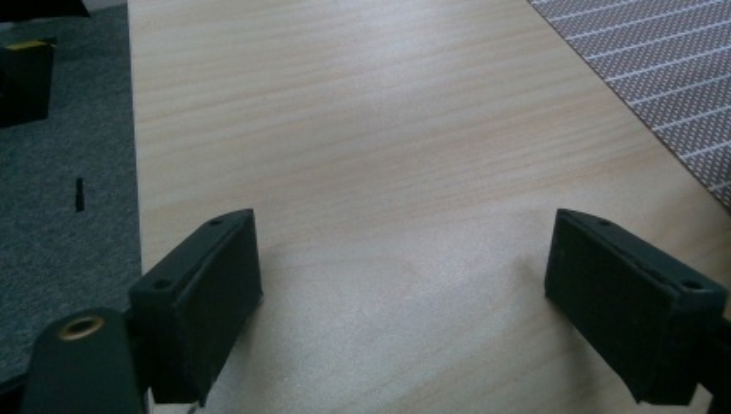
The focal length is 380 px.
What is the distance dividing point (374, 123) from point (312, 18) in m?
0.06

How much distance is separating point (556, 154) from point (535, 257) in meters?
0.04

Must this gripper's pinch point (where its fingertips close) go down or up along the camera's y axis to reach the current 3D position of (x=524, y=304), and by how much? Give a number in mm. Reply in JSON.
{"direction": "down", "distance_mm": 19}

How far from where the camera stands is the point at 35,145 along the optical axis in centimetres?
101.1

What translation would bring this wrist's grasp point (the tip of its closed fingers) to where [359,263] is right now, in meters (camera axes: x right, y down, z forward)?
(-0.011, 0.008, -0.008)

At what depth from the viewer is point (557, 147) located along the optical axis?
12.6 centimetres

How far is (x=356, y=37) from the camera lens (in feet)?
0.50

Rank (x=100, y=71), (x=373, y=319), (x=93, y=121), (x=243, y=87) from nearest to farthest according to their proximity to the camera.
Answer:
(x=373, y=319)
(x=243, y=87)
(x=93, y=121)
(x=100, y=71)

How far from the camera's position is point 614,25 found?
15.7 cm

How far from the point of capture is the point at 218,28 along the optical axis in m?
0.16

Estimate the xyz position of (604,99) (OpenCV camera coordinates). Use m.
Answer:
(0.087, -0.040, 0.136)

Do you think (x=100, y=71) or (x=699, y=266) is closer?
(x=699, y=266)

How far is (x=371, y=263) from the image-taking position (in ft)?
0.35

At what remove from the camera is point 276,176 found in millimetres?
120

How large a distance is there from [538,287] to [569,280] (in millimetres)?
20

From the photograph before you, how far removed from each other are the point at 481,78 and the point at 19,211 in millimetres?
1184

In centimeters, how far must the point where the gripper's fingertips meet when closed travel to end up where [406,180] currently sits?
1.7

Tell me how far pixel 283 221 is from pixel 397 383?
0.06 m

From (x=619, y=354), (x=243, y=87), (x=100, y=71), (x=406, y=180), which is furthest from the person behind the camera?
(x=100, y=71)

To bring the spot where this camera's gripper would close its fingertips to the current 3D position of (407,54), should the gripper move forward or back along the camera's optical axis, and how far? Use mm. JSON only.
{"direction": "forward", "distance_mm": 34}

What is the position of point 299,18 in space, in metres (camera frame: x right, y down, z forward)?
(-0.029, -0.081, 0.159)

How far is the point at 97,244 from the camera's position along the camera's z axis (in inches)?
34.28

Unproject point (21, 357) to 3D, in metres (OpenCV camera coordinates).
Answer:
(-0.692, 0.303, 0.748)

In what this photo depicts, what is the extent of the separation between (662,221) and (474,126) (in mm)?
64

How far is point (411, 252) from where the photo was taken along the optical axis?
107 mm

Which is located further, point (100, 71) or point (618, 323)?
point (100, 71)

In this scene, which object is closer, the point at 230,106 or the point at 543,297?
the point at 543,297
